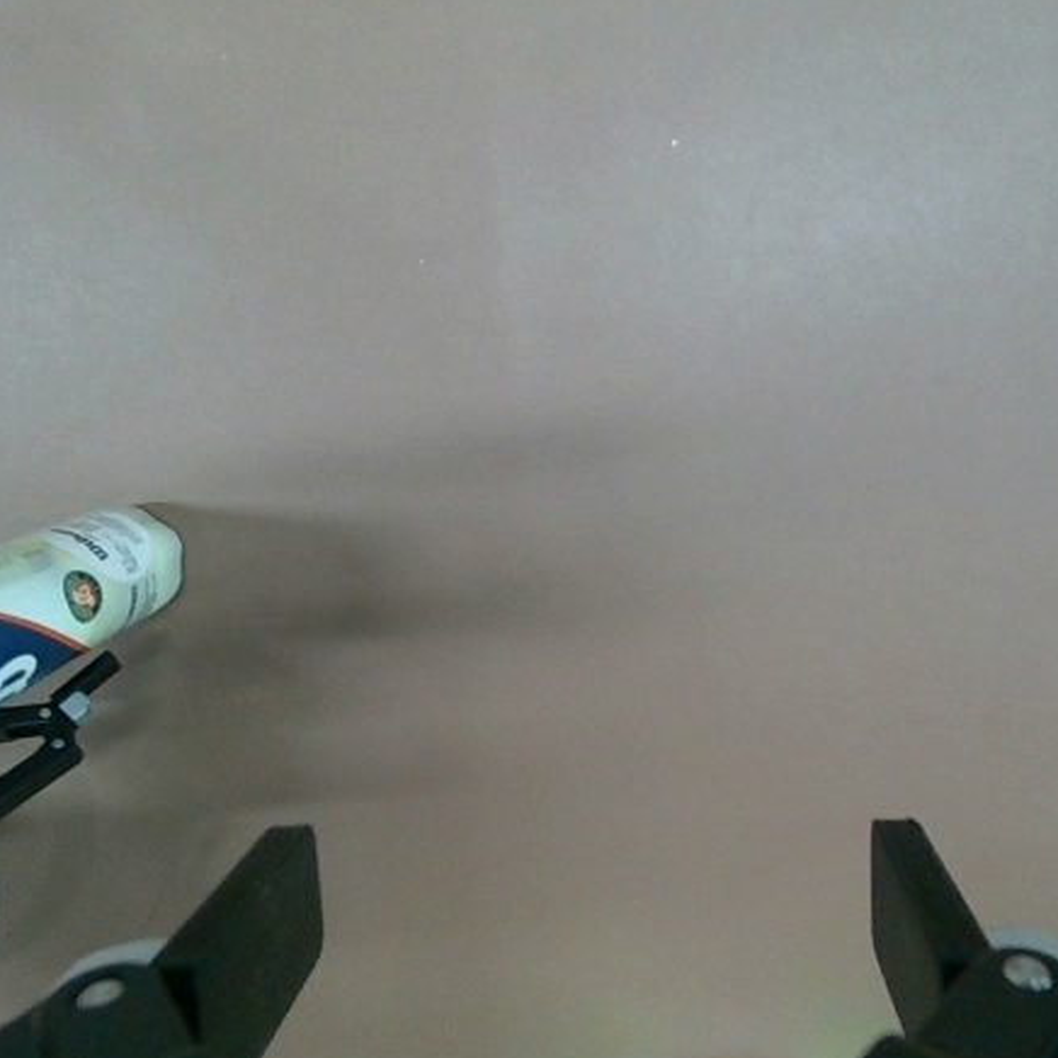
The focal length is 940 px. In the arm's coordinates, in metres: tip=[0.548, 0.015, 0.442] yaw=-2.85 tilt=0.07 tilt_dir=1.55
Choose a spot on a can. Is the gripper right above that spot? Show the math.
Can: at (44, 590)
Going straight down, the gripper lands at: (650, 461)
Offset right in the image ≈ -0.302 m
Offset up in the image ≈ -0.042 m
Image right, in the arm's axes = (cos(yaw), sin(yaw)) = (cos(-2.85), sin(-2.85)) = (-0.958, -0.287)
Image up, in the arm's axes = (-sin(yaw), cos(yaw)) = (0.287, -0.958)
Move = offset right × image right + offset up × image up = -0.302 × (-0.958, -0.287) + (-0.042) × (0.287, -0.958) = (0.277, 0.127) m
New position = tip + move = (0.548, 0.015) + (0.277, 0.127) = (0.825, 0.142) m
Distance to move = √(0.277² + 0.127²) = 0.305 m
Lined up (within 0.02 m)? 0.305 ≥ 0.02, so no
